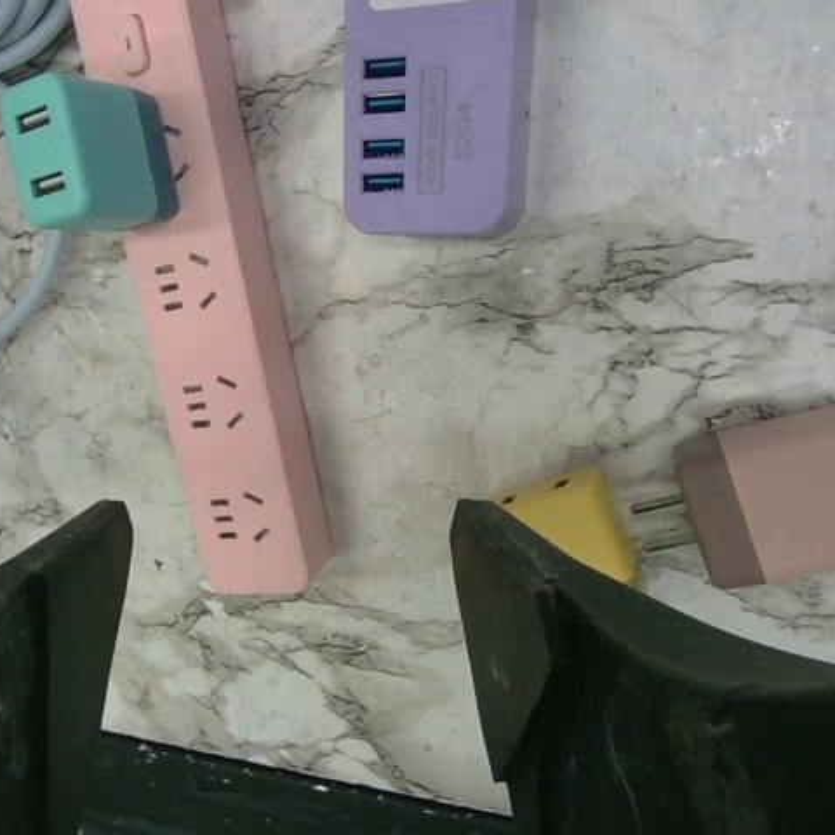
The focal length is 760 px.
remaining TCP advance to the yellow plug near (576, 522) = 0.039m.
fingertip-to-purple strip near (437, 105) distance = 0.128m.
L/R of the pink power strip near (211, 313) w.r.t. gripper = Left.
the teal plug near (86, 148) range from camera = 0.210m.
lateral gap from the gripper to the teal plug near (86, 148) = Left by 0.059m.
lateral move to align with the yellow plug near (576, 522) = Right by 0.082m.
